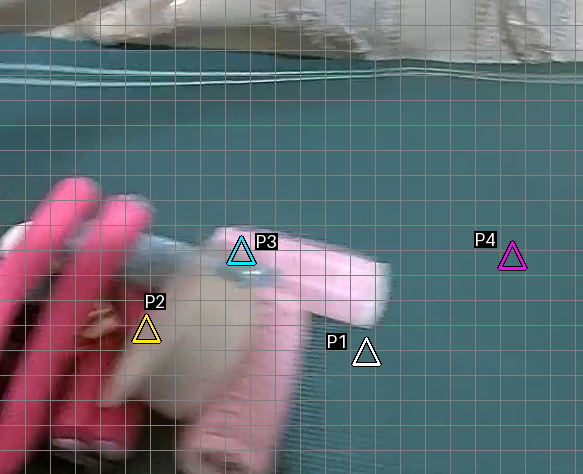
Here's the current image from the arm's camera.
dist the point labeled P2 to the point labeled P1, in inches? 3.4 inches or so.
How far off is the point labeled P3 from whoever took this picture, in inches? Roughly 9.0 inches.
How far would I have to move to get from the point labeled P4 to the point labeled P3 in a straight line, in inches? My estimate is 5.0 inches.
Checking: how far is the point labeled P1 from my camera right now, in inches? Somewhere near 8.3 inches.
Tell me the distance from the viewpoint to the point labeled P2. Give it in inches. I'd say 6.7 inches.
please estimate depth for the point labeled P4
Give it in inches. I'd say 9.9 inches.
